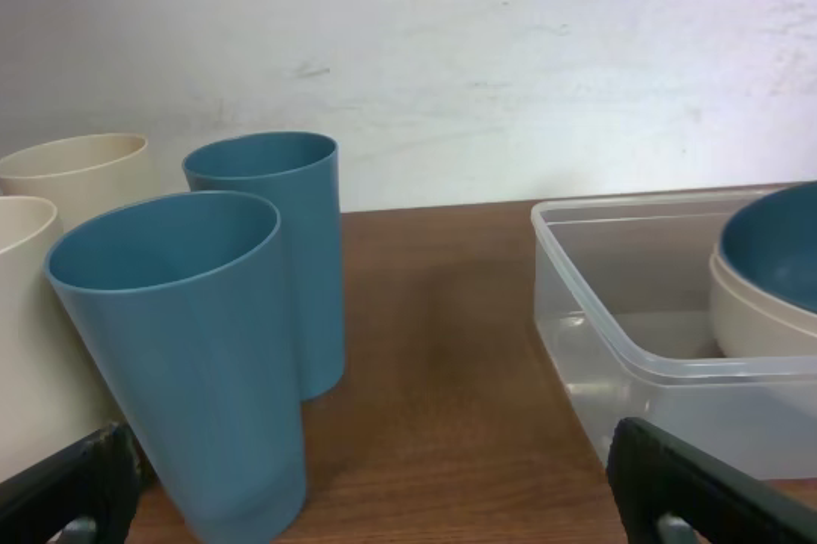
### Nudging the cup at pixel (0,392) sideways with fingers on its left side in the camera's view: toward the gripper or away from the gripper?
toward the gripper

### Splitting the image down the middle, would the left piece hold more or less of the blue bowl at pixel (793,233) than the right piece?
less

